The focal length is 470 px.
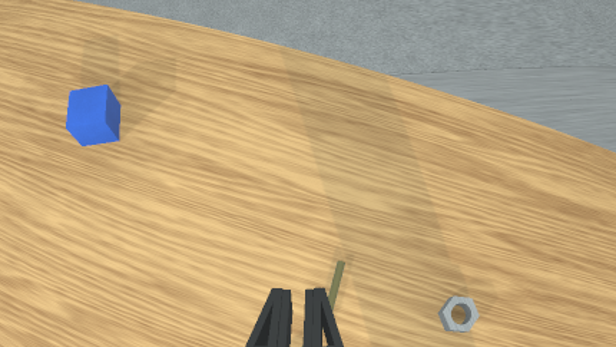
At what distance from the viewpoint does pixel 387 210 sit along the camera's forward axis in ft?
0.915

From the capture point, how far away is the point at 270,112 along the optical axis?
0.988 ft

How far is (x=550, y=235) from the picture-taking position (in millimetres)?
274

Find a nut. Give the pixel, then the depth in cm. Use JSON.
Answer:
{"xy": [467, 309], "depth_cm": 25.1}

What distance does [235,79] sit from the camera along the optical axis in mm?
310

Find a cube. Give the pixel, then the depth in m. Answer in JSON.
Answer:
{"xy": [93, 115], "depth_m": 0.268}

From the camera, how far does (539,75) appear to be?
0.319 metres

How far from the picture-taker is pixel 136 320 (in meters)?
0.251

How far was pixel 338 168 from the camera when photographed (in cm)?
28.8

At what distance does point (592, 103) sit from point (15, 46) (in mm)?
453

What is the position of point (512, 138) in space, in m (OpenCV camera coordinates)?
(0.137, -0.024, 0.299)

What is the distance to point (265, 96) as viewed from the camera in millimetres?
305

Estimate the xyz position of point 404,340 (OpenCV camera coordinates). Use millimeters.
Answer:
(54, 94, 251)
